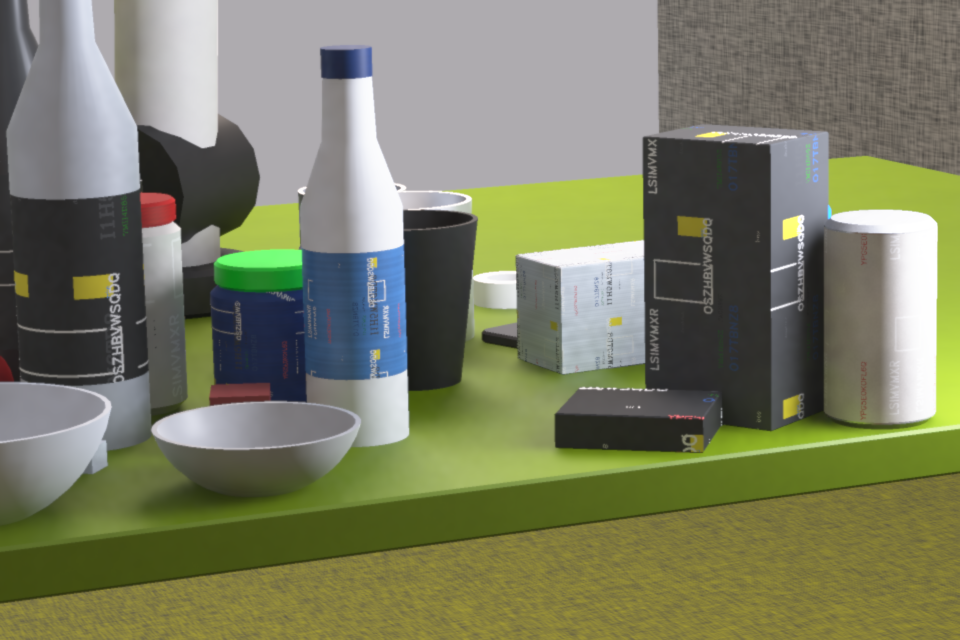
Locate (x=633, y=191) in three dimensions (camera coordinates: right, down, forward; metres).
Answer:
(0.146, -0.123, 2.570)

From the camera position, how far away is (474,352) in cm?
183.8

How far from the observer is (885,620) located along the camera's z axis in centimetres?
353.0

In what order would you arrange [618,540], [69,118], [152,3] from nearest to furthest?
[69,118]
[152,3]
[618,540]

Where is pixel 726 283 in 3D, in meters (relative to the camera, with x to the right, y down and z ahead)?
(0.146, -0.022, 1.590)

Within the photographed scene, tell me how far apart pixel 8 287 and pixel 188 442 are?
0.738 ft

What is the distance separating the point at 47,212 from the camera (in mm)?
1553

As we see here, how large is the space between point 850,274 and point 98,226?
438 millimetres

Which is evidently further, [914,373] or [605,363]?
[605,363]

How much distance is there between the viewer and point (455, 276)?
67.37 inches

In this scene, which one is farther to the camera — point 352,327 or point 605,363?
point 605,363

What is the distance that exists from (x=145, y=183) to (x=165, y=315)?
1.069 ft

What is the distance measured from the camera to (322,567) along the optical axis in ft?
12.591

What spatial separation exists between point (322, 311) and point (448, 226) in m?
0.161

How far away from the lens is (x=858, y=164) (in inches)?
107.06

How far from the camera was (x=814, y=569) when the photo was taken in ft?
12.368

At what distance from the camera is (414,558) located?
3.872 metres
